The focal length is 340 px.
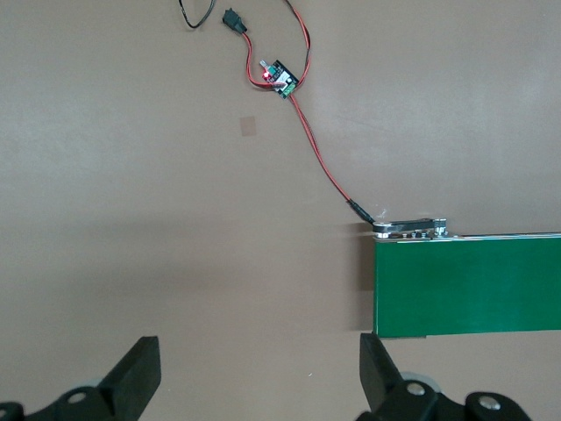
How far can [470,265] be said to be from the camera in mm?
505

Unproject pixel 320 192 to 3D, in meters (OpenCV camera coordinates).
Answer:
(0.060, -0.035, 0.553)

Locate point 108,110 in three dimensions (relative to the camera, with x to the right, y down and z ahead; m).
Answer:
(-0.273, -0.161, 0.525)

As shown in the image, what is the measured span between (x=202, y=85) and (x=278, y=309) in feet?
1.26

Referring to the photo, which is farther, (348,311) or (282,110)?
(348,311)

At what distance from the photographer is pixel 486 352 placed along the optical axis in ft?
1.99

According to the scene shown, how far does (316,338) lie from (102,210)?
16.34 inches

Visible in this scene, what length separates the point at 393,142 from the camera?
0.55 m

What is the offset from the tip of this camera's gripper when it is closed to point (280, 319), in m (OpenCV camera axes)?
(0.005, 0.118, 0.416)

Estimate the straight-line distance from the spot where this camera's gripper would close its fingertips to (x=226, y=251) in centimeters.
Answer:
40.6

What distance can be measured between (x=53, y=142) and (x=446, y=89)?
62.6 centimetres

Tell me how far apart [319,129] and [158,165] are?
262 mm

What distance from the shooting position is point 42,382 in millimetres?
582

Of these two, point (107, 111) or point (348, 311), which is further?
point (348, 311)

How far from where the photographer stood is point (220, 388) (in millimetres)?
595

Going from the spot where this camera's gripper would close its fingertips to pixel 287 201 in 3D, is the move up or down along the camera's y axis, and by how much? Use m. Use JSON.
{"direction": "up", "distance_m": 0.083}

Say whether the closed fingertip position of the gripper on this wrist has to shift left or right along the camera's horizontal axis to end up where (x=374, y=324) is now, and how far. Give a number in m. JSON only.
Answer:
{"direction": "right", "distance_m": 0.151}

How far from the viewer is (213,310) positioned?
57.4 cm

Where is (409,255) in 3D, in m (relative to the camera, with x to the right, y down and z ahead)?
(0.187, 0.061, 0.501)

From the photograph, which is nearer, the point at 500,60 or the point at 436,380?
the point at 500,60

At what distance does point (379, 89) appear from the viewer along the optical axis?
53.3 centimetres

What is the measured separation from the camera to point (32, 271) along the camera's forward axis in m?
0.56

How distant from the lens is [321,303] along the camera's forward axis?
57.9 cm

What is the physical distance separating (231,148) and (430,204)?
1.110ft

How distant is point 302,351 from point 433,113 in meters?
0.45
